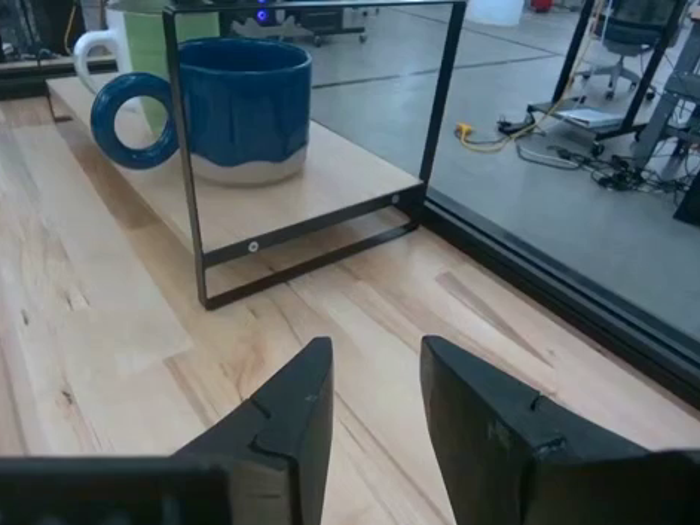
> Gripper's trailing side when heading for the blue mug at pixel (244, 75), camera view: right or left?
right
> Suppose the camera were aimed squarely at the light green mug at pixel (131, 37). Which way, right or left, should it pan to center the blue mug at pixel (244, 75)?
right
